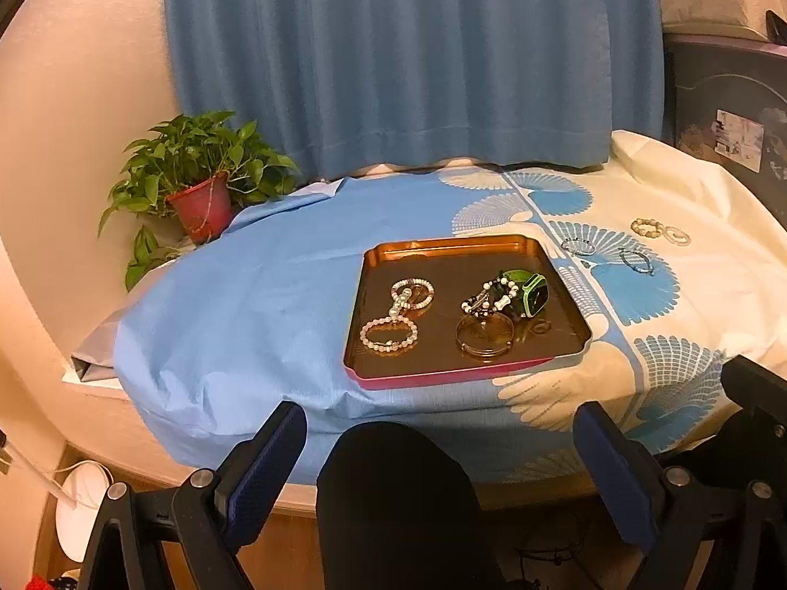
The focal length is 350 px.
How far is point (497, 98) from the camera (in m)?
0.671
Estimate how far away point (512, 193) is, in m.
0.678
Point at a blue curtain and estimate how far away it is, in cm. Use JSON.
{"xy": [408, 39], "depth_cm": 59.7}
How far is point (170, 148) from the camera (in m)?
0.437
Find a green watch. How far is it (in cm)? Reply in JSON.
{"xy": [530, 293], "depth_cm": 35.9}
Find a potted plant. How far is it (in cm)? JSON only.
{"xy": [198, 196], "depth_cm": 55.0}
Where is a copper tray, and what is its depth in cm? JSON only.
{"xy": [387, 254], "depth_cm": 50.4}
